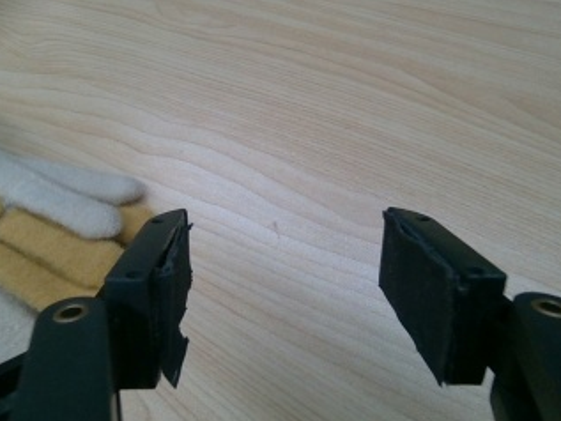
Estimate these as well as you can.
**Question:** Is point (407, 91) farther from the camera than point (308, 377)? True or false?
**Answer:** True

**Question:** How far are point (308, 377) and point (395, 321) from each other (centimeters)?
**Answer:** That's roughly 4.5 cm.

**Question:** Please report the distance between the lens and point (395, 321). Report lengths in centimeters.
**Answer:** The camera is 17.0 cm from point (395, 321).

